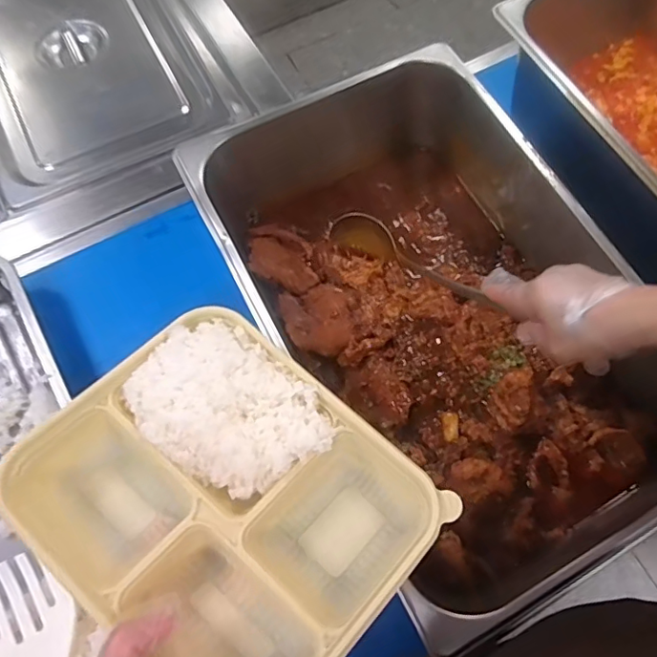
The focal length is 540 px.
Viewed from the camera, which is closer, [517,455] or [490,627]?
[490,627]

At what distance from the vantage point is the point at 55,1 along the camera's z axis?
94.0 centimetres

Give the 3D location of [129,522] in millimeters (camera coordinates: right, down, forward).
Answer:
(-127, 129, 369)

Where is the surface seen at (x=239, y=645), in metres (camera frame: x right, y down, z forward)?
(-0.053, 0.195, 0.331)

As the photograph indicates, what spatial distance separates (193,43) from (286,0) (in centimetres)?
128.3

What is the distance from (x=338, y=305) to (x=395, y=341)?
0.072 m

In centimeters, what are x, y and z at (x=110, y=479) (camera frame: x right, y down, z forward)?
(-14.0, 10.2, 37.6)

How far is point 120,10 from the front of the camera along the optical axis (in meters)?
0.916

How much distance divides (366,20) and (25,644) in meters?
1.972

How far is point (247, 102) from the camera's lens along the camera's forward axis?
0.802m

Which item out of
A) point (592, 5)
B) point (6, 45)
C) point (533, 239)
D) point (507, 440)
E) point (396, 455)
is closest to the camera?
point (396, 455)

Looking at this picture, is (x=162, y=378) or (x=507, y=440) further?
(x=507, y=440)

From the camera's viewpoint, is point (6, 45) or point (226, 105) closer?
point (226, 105)

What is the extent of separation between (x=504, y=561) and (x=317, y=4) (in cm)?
198.7

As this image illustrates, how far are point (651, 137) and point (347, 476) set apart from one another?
601 mm

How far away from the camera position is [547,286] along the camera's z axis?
364 millimetres

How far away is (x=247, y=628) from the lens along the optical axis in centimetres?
33.8

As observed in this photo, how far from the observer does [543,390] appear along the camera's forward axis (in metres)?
0.517

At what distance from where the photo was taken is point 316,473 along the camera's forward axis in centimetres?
37.9

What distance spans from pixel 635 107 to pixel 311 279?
0.484 meters

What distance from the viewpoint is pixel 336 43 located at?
1.873m

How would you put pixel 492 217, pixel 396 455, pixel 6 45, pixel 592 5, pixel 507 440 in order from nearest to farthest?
pixel 396 455, pixel 507 440, pixel 492 217, pixel 592 5, pixel 6 45

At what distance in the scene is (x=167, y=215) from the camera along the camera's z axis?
2.321ft
